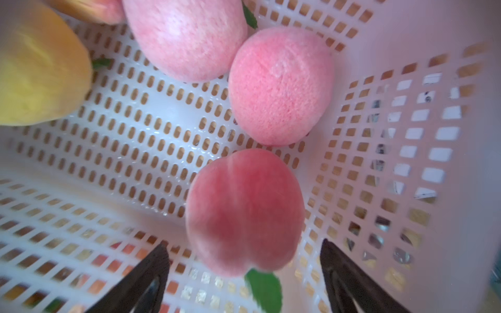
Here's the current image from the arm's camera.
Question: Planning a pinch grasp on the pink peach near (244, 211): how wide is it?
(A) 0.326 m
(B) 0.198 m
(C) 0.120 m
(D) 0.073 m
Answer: D

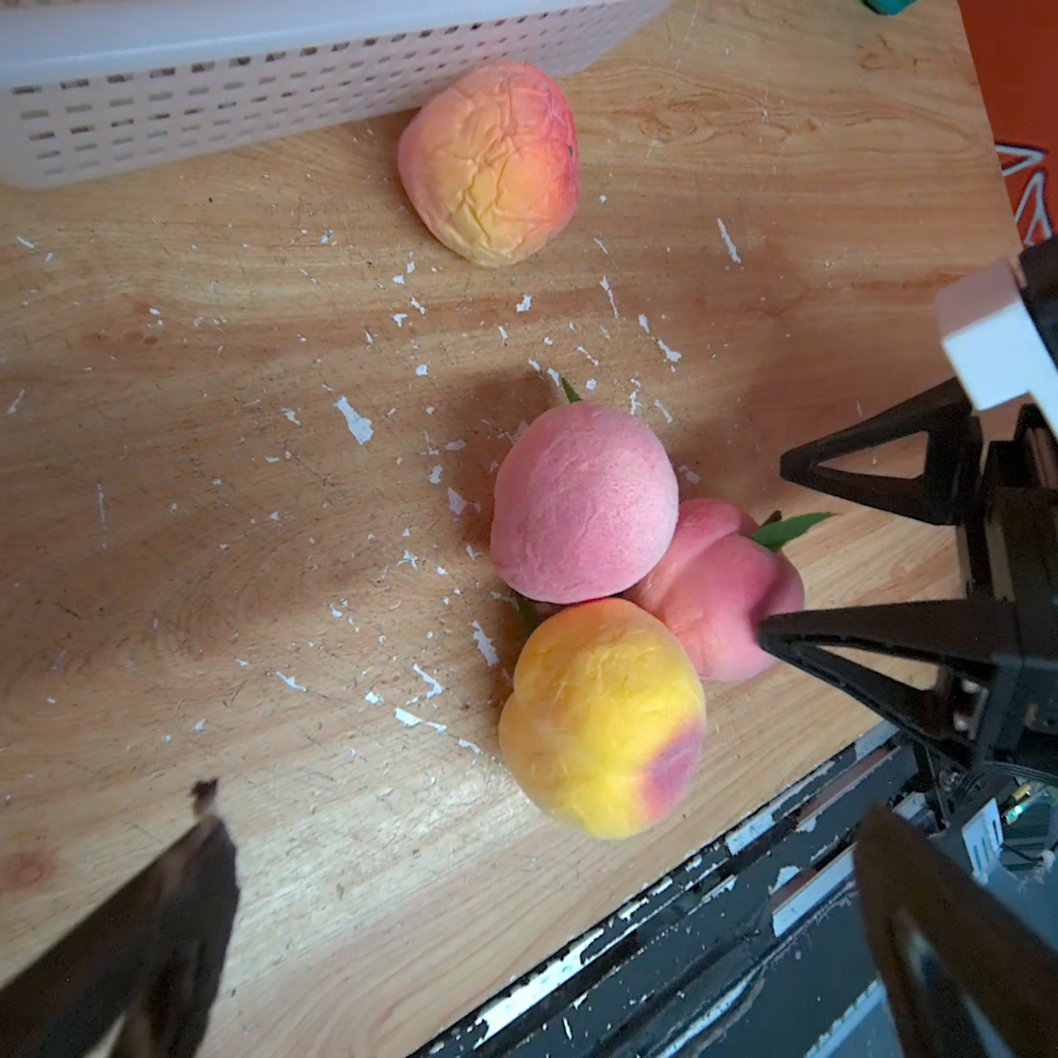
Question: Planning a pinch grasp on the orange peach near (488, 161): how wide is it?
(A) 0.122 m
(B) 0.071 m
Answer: B

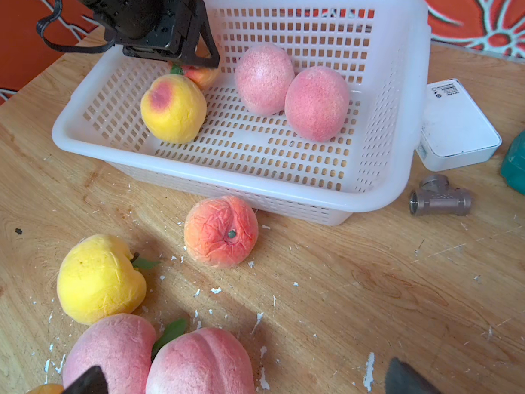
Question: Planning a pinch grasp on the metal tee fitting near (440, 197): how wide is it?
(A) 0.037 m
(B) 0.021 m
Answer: A

